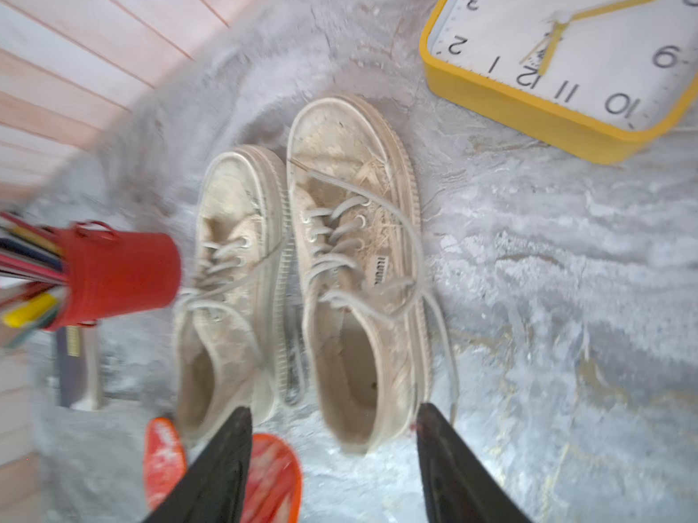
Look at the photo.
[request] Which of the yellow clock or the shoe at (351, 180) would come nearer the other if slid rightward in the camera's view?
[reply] the shoe
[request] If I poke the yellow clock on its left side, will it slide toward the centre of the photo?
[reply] no
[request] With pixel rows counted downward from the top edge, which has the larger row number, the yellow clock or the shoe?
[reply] the shoe
